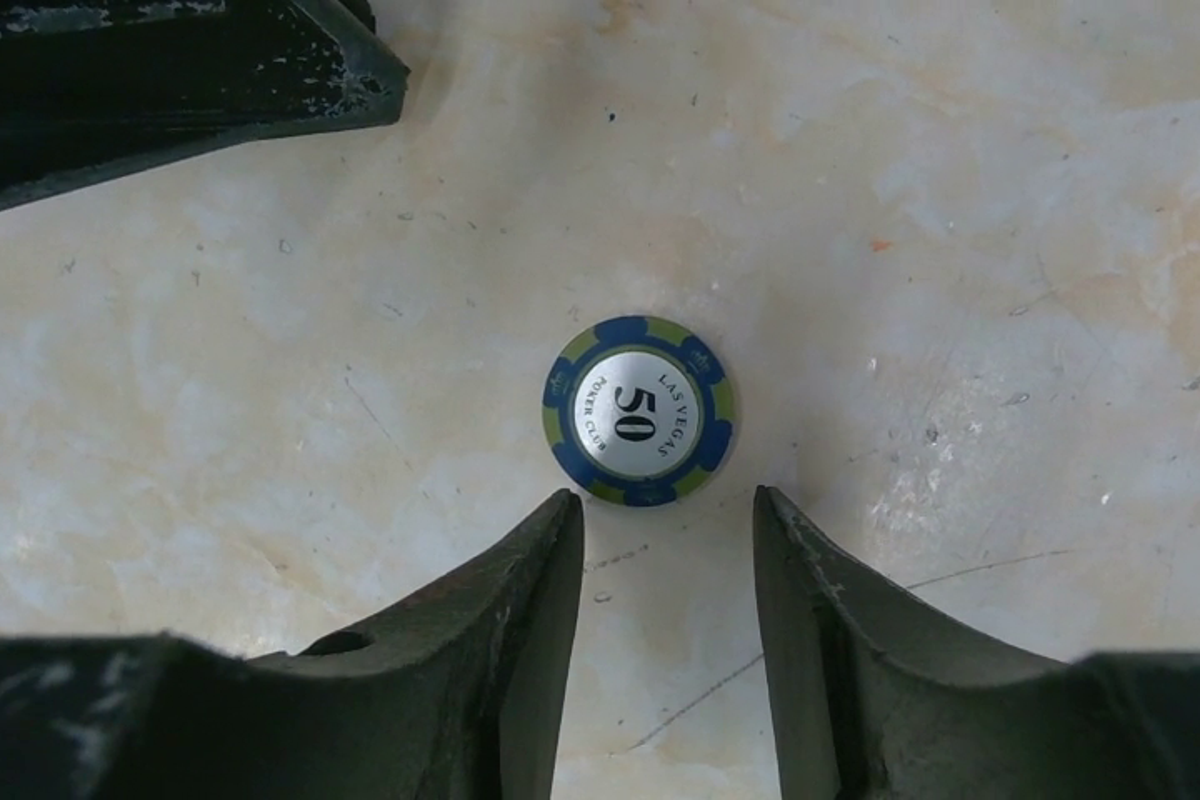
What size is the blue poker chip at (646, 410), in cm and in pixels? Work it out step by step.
True span: about 4.1 cm
Endpoints: (542, 410), (734, 410)
Span in the image = 734 - 542 = 192 px
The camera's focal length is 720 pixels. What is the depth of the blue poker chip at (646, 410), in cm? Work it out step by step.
Distance = focal length * true span / span in the image = 720 * 4.1 / 192 = 15.4 cm
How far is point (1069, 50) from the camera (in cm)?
13.3
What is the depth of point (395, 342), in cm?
15.6
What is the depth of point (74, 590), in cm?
17.4
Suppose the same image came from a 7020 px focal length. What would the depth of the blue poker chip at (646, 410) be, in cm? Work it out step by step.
Distance = focal length * true span / span in the image = 7020 * 4.1 / 192 = 149.9 cm
